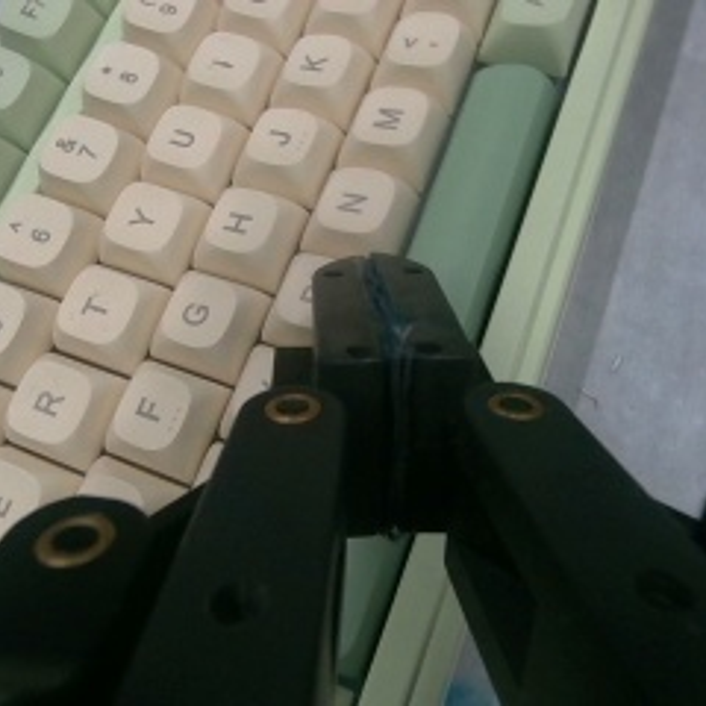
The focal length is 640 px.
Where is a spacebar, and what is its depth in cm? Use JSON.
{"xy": [483, 177], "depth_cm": 11.4}
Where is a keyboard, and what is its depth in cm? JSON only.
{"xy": [177, 148], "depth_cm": 12.5}
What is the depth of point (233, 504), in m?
0.063
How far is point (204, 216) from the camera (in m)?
0.124
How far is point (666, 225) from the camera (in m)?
0.132
